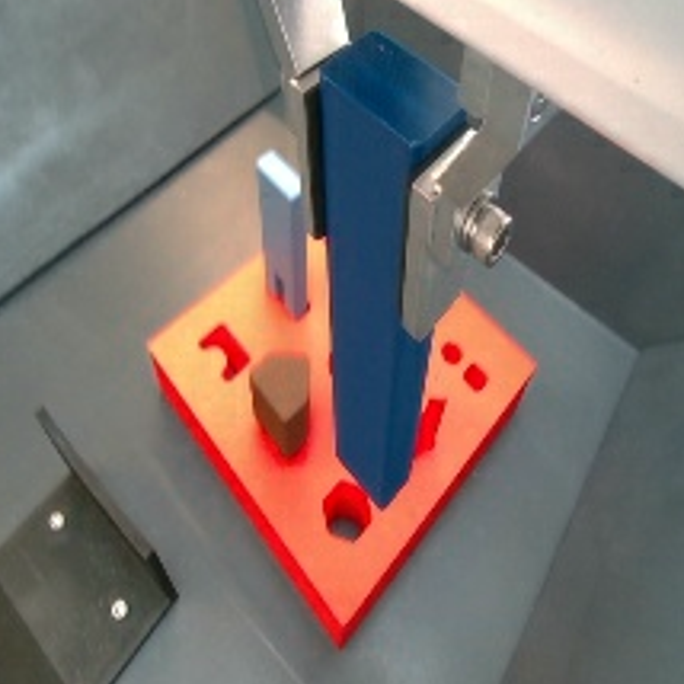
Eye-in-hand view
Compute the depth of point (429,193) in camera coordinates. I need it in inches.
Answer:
4.4
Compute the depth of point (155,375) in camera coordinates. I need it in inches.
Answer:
17.7
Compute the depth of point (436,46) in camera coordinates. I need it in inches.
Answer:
20.3
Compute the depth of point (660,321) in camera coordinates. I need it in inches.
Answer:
18.4
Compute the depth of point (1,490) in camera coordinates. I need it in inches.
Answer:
15.6
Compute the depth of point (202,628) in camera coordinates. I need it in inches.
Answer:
14.0
